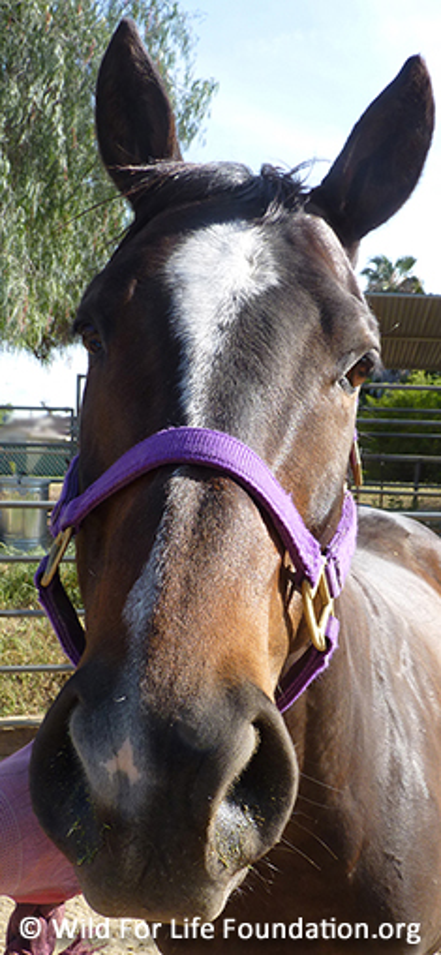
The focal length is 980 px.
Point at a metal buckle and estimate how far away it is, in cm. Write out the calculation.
Pixel: (310, 608)
Endpoints: (321, 651), (323, 558)
Span in pixels = √((323 - 321)² + (651 - 558)²) = 93 px
Real span ≈ 6.0 cm
Distance = focal length · real span / span in pixels = 980 · 6.0 / 93 = 63.2 cm
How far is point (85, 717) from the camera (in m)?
0.501
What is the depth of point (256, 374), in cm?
60.5
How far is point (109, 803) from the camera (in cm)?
49.1
